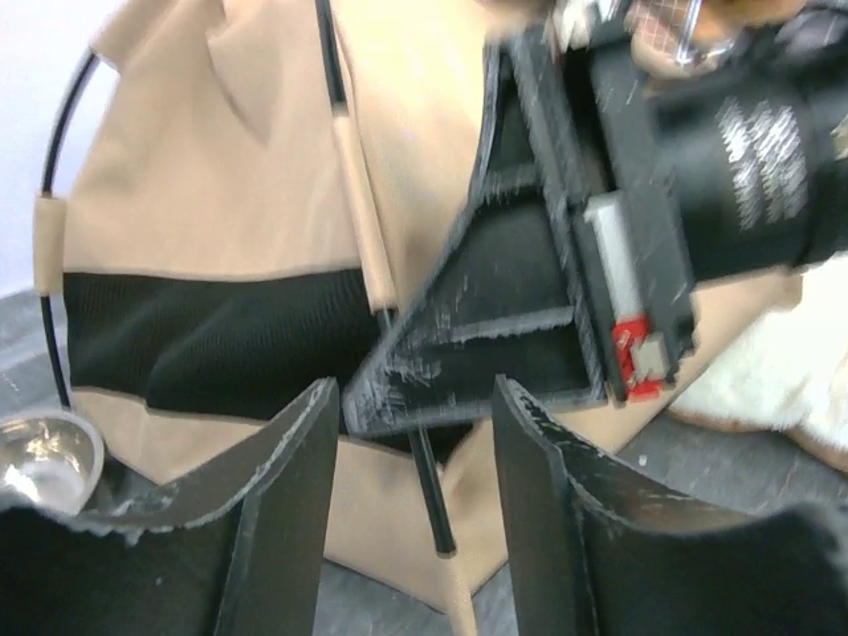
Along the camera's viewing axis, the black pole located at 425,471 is 189 millimeters out.
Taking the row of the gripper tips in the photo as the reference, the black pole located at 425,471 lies below it.
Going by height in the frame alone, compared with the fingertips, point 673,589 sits lower.
